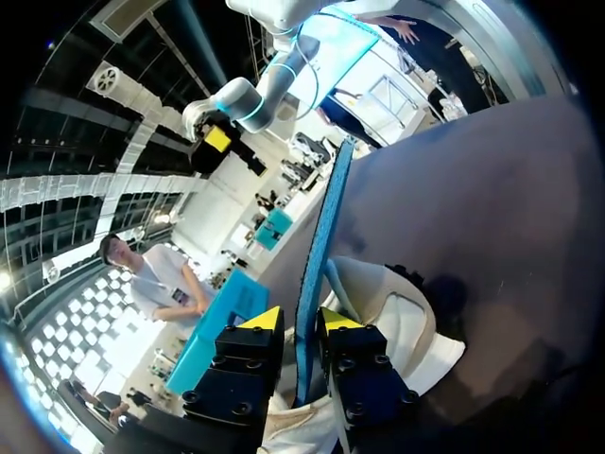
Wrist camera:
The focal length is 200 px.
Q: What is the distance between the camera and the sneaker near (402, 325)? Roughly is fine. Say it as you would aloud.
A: Nine centimetres.
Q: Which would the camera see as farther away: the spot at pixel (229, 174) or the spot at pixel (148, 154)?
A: The spot at pixel (229, 174).
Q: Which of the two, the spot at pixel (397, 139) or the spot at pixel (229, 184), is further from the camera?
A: The spot at pixel (229, 184).
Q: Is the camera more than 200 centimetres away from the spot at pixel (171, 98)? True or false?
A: True.
